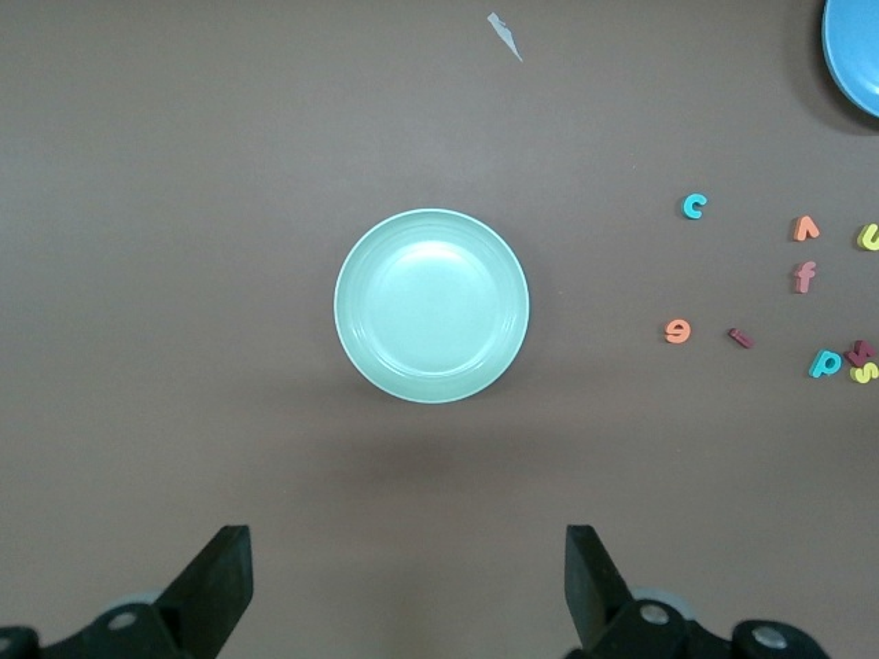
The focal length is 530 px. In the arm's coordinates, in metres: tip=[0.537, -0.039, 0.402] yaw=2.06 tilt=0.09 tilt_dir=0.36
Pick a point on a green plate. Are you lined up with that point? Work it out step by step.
Green plate: pixel (431, 305)
Where the gripper would land: (438, 328)
Gap right in the image ≈ -0.007 m
Gap up in the image ≈ 0.024 m
Image right, in the arm's axes = (cos(yaw), sin(yaw)) = (cos(2.06), sin(2.06)) = (-0.470, 0.883)
Image up, in the arm's axes = (-sin(yaw), cos(yaw)) = (-0.883, -0.470)
Move = gap right · image right + gap up · image up = -0.007 · (-0.470, 0.883) + 0.024 · (-0.883, -0.470) = (-0.018, -0.017) m
Target = tip + move = (0.537, -0.039) + (-0.018, -0.017) = (0.519, -0.056) m
Length of the move = √((-0.018)² + (-0.017)²) = 0.025 m
Lined up (within 0.02 m)? 0.025 ≥ 0.02, so no
